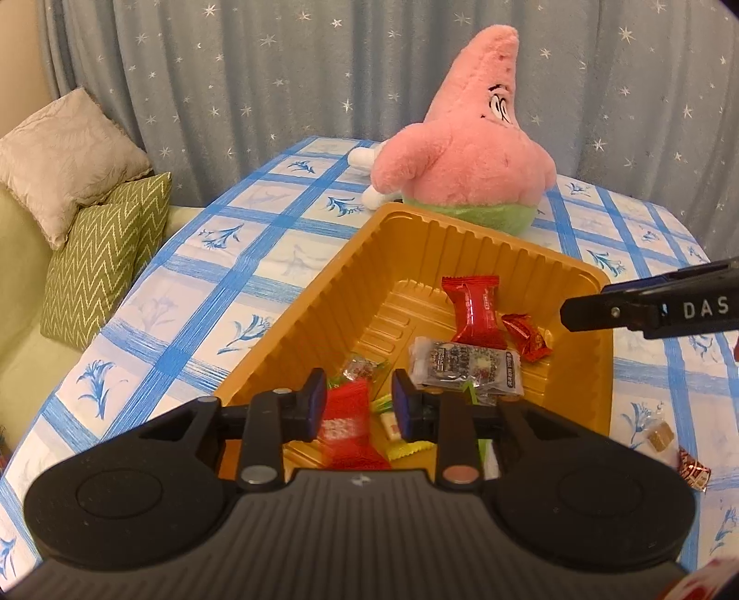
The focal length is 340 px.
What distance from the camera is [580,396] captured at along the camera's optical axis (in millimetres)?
184

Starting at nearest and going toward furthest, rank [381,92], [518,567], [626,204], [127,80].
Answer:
[518,567] → [626,204] → [381,92] → [127,80]

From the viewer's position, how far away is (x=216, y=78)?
635 millimetres

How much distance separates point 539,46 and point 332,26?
379 millimetres

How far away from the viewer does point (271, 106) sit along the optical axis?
0.681 metres

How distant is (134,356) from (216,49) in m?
0.692

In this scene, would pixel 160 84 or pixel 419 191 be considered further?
pixel 160 84

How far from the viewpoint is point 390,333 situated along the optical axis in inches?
11.14

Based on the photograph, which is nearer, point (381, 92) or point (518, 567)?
point (518, 567)

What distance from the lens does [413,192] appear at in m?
0.327

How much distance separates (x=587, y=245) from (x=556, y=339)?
195 mm

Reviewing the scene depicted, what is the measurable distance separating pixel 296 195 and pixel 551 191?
1.327 feet

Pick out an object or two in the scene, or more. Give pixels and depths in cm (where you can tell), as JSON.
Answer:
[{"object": "larger red packet", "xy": [476, 312], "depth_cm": 25.8}, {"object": "blurred red packet", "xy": [344, 427], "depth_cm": 19.8}, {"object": "pink star plush", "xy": [467, 157], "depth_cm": 28.3}, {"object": "gold plastic tray", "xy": [324, 296], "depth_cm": 23.2}, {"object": "clear dark packet", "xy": [467, 367]}, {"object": "small red snack", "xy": [527, 337], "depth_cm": 25.4}]

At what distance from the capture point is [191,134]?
0.822 metres

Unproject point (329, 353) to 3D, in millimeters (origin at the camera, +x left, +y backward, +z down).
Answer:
(23, -246, 44)

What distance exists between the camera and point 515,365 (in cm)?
23.5

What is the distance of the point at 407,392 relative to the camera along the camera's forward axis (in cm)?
11.5

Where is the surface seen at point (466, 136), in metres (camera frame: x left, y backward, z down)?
(-0.096, -0.282, -0.143)
